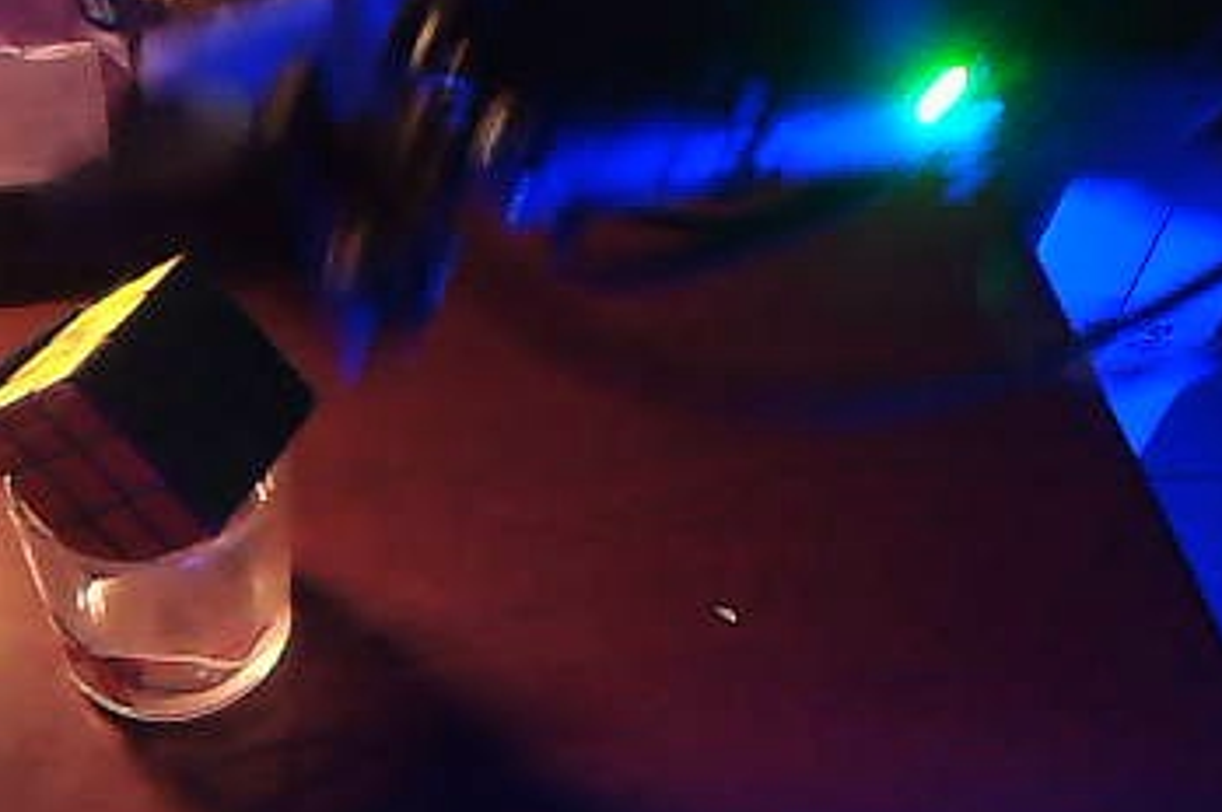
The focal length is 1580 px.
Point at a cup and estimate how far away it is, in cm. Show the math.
Position in the image: (169, 635)
Edges: (44, 600), (289, 591)
Size in pixels = √((289 - 44)² + (600 - 591)²) = 245 px
Actual size ≈ 7.1 cm
Distance = focal length · actual size / size in pixels = 1580 · 7.1 / 245 = 45.8 cm
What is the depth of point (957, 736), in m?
0.52
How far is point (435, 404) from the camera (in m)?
0.59
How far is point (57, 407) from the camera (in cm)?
40.3
